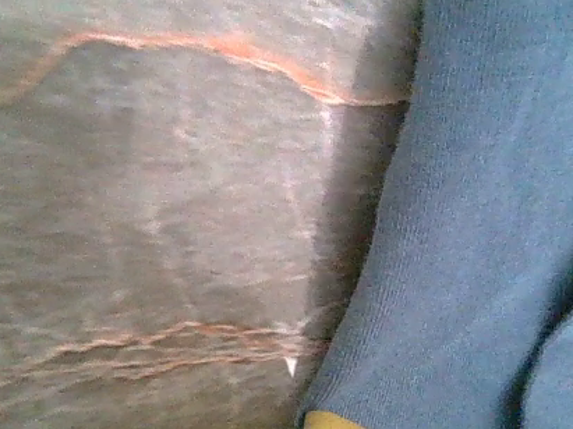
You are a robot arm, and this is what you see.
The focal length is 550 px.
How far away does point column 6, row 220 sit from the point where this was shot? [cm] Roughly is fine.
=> 7
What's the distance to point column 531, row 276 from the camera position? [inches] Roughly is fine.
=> 4
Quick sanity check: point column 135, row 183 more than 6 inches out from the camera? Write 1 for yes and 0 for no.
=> 0
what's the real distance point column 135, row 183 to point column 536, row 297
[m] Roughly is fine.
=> 0.08
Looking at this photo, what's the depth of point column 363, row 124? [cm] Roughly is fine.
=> 9
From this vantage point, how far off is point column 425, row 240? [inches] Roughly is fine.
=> 4
